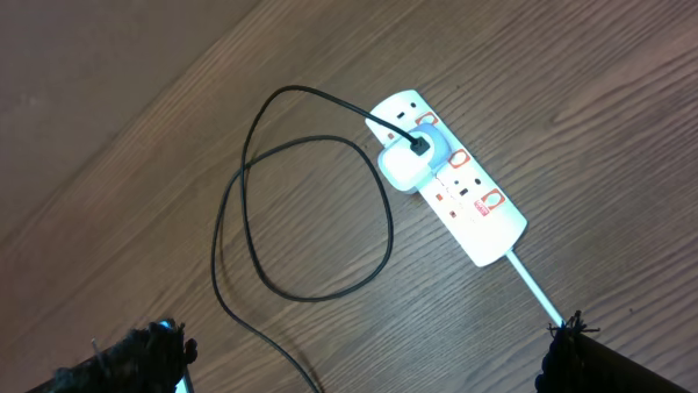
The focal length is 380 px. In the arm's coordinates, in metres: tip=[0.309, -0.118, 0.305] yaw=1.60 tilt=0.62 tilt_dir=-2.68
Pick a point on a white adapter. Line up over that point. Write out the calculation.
White adapter: at (443, 173)
Spot straight below the gripper: (456, 277)
Error right in the image ≈ -0.010 m
Error up in the image ≈ 0.106 m
Image right, in the arm's axes = (cos(yaw), sin(yaw)) = (cos(1.60), sin(1.60)) = (-0.029, 1.000)
Image up, in the arm's axes = (-sin(yaw), cos(yaw)) = (-1.000, -0.029)
Move = error right * image right + error up * image up = -0.010 * (-0.029, 1.000) + 0.106 * (-1.000, -0.029) = (-0.106, -0.013) m
New position = tip + move = (0.309, -0.118) + (-0.106, -0.013) = (0.203, -0.131) m
Length of the move = sqrt((-0.106)^2 + (-0.013)^2) = 0.107 m
Lined up before the move (within 0.02 m)? 0.107 >= 0.02, so no
